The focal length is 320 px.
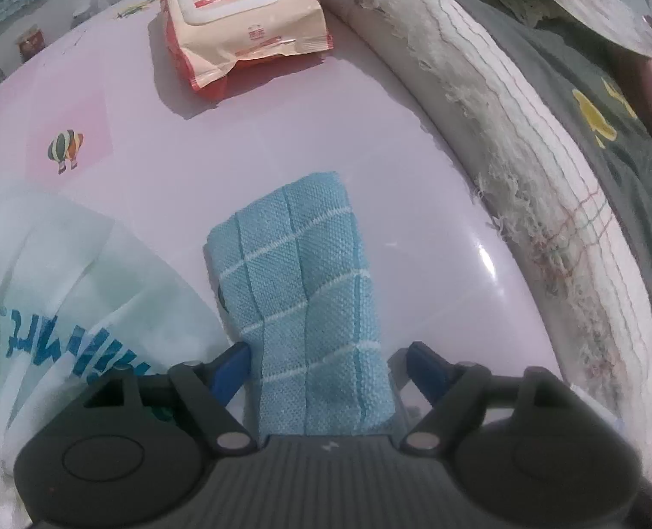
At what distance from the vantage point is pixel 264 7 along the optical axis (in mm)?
169

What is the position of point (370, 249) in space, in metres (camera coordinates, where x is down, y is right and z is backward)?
(-0.008, 0.024, -0.174)

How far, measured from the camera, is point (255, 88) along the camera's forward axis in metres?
0.206

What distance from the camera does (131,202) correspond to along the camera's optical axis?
0.572ft

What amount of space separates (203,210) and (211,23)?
13.5 cm

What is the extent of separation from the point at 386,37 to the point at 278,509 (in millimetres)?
258

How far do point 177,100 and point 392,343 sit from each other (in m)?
0.222

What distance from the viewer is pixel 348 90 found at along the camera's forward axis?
0.675 feet

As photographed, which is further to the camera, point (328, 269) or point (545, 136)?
point (545, 136)

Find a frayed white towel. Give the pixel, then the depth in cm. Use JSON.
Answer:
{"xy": [519, 173], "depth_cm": 16.0}

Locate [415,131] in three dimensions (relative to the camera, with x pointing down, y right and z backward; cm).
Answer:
(-9.1, 6.0, -20.0)

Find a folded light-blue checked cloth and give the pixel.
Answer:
(309, 289)

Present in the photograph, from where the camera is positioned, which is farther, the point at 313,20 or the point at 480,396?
the point at 313,20

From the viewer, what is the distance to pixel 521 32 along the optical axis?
20.3 cm

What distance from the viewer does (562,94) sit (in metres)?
0.186

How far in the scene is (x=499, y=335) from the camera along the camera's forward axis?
0.545 ft

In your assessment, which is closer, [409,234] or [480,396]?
[480,396]

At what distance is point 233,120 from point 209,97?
0.089 ft

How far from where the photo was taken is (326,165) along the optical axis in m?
0.187
